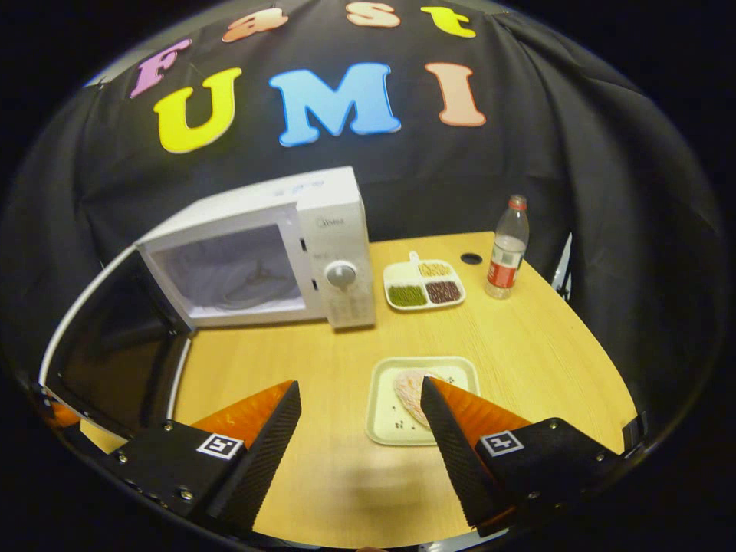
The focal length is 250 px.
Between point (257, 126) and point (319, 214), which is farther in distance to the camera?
point (257, 126)

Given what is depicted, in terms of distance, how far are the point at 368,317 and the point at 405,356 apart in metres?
0.10

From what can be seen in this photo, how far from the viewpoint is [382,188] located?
2.241 ft

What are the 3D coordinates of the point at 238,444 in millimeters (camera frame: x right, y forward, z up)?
(-48, 62, -72)

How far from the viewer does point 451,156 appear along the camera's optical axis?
63.6cm

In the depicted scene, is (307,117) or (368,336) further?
(307,117)

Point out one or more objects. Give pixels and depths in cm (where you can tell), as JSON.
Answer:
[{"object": "pale square plate", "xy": [389, 422], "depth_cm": 27.9}, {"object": "plastic bottle", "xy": [505, 245], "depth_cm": 39.2}, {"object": "microwave", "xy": [335, 230], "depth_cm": 30.3}, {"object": "door", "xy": [113, 345]}, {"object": "pinkish bun", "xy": [408, 386], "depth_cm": 32.1}]

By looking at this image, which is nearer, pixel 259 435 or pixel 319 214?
pixel 259 435

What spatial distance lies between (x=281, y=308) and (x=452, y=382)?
0.32 meters

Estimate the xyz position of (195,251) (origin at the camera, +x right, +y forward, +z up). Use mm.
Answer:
(-412, 480, 69)

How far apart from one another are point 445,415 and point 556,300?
503 mm

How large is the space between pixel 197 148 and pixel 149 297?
518 mm

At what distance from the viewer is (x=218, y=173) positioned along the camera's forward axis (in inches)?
22.25

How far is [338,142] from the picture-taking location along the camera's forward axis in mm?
594

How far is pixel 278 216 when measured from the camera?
30.3cm

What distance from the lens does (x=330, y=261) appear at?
332 mm

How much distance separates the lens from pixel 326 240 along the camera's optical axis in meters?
0.31

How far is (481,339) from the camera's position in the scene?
37.9cm
